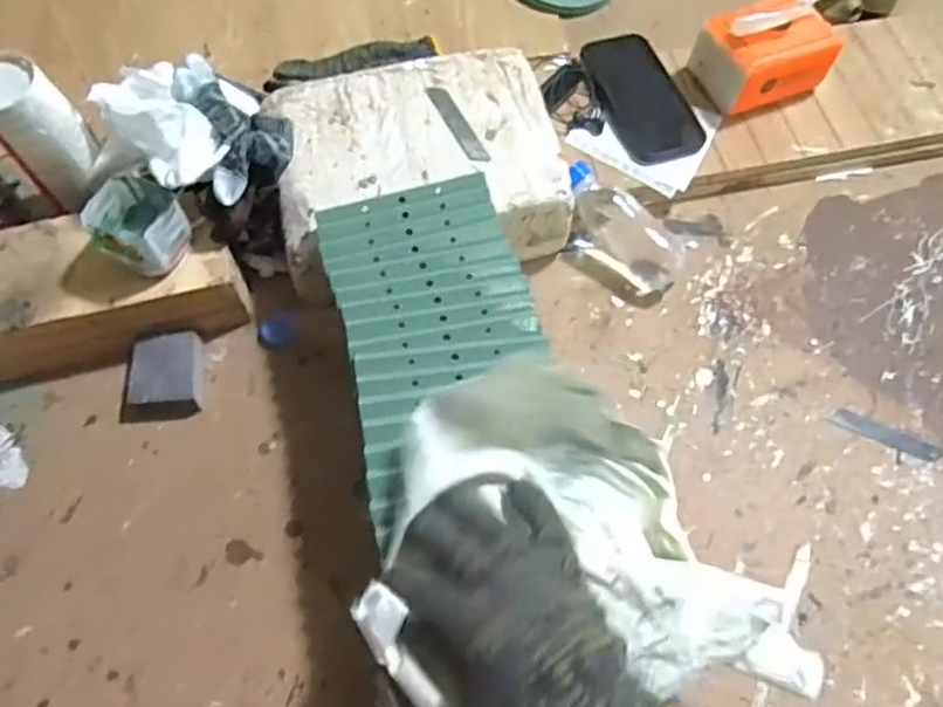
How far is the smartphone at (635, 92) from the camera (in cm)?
75.6
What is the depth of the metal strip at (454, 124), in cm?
65.4
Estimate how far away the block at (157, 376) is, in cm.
62.8
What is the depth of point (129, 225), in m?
0.57
